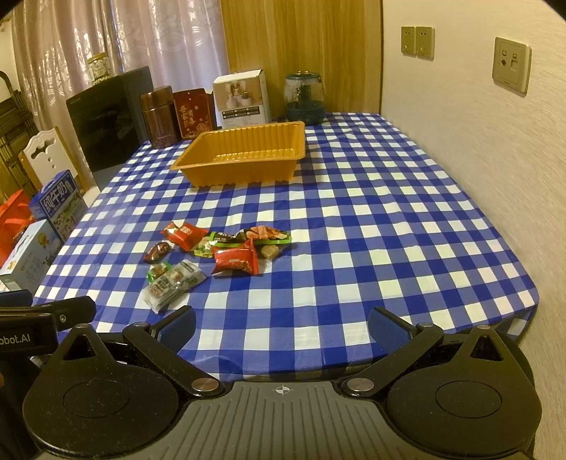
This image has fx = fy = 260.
Need depth of the surface at 62,251 from the camera.
Options: 0.87 m | 0.42 m
0.42 m
Need depth of the surface at 115,57 from the camera.
Options: 1.14 m | 2.23 m
1.14 m
Need depth of the surface at 487,262 from the camera.
Options: 0.15 m | 0.32 m
0.32 m
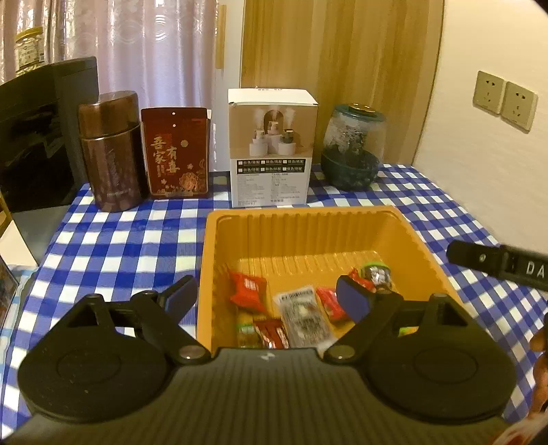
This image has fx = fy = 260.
Need depth of the surface at 357,218 from the camera.
Options: 0.35 m | 0.70 m
0.35 m
Need depth of the surface at 150,132 from the camera.
Options: 0.57 m | 0.15 m | 0.36 m | 0.23 m
0.36 m
Need depth of the surface at 298,313 from the camera.
Options: 0.12 m | 0.06 m | 0.03 m | 0.26 m
0.26 m
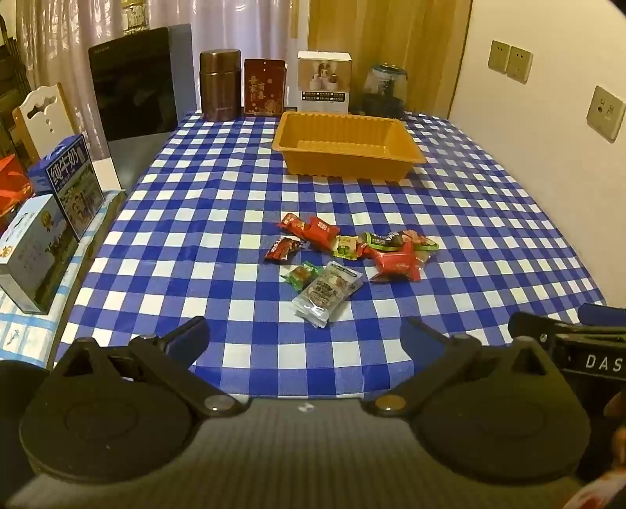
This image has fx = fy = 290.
Need depth of the surface at 555,249 from the camera.
Options: 0.25 m | 0.42 m | 0.15 m | 0.70 m
0.42 m
Need depth of the surface at 78,395 from the camera.
Options: 0.02 m | 0.08 m | 0.05 m | 0.03 m
0.05 m
Need depth of the surface at 500,242 from the camera.
Options: 0.66 m | 0.43 m | 1.01 m | 1.56 m
0.43 m
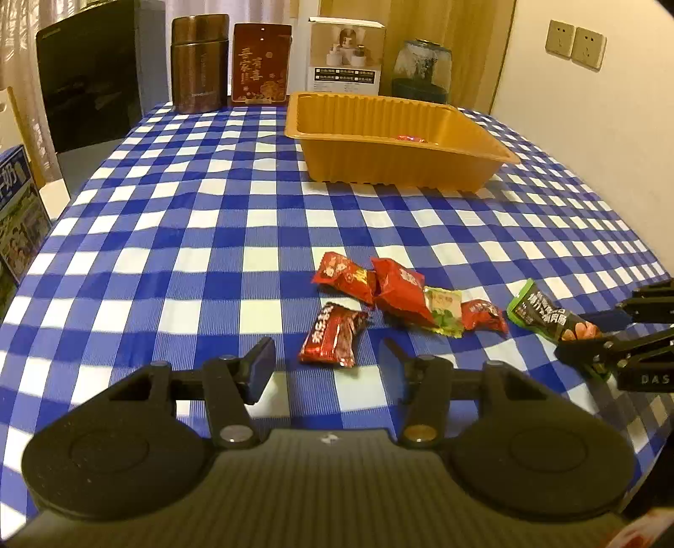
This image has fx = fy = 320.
Need depth of the surface at 311,144 from the camera.
Options: 0.88 m | 0.30 m | 0.51 m
0.30 m
Need depth of the surface at 512,103 from the camera.
Options: 0.65 m | 1.00 m
0.65 m
Need depth of the surface at 441,167 from the camera.
Options: 0.20 m | 0.55 m | 0.90 m | 0.33 m
0.33 m
